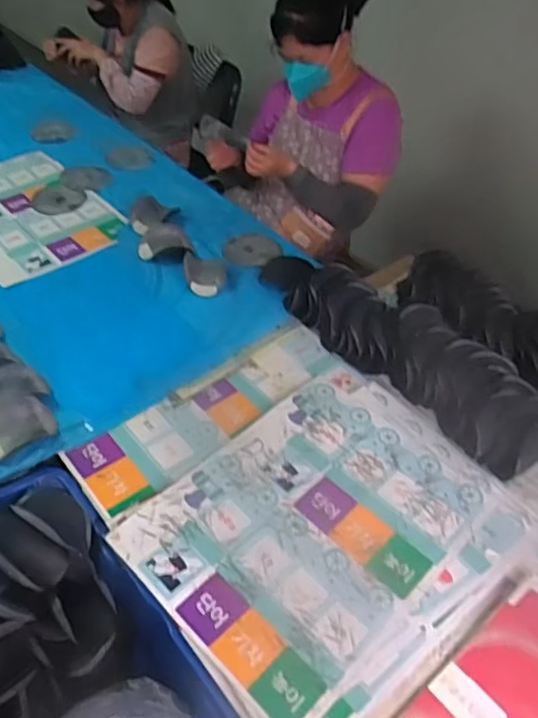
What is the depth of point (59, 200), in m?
1.67
